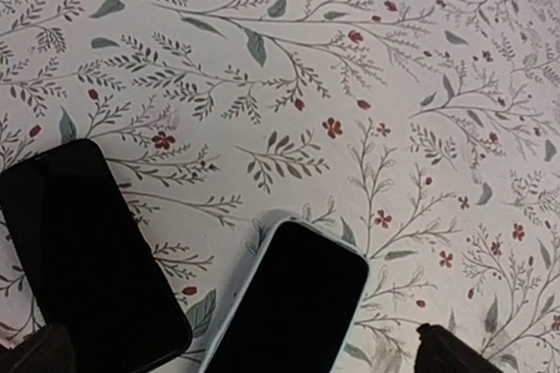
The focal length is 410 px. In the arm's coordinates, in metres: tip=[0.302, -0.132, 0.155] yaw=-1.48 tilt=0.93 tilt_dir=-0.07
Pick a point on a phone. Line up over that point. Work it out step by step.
Phone: at (98, 283)
Going straight down, the gripper lands at: (191, 343)
Offset right in the image ≈ -0.056 m
Offset up in the image ≈ 0.032 m
Image right, in the arm's axes = (cos(yaw), sin(yaw)) = (cos(-1.48), sin(-1.48)) = (0.091, -0.996)
Image up, in the arm's axes = (-sin(yaw), cos(yaw)) = (0.996, 0.091)
Move = offset right · image right + offset up · image up = -0.056 · (0.091, -0.996) + 0.032 · (0.996, 0.091) = (0.027, 0.059) m
Goal = tip + move = (0.302, -0.132) + (0.027, 0.059) = (0.329, -0.073) m
Distance to move = √(0.027² + 0.059²) = 0.065 m
Already lined up (within 0.02 m)? 0.065 ≥ 0.02, so no
